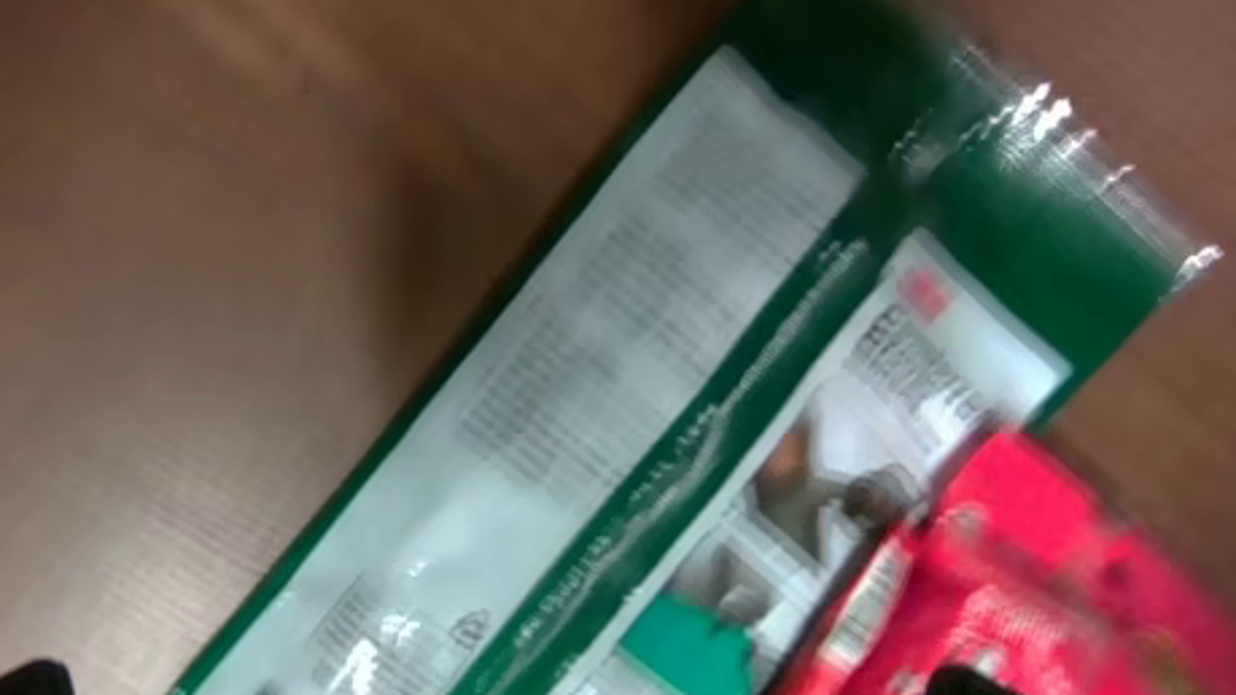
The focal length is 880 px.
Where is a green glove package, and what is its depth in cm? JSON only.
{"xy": [854, 257], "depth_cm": 22.3}
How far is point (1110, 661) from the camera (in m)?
0.22
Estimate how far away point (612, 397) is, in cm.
21.6
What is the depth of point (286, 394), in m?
0.23
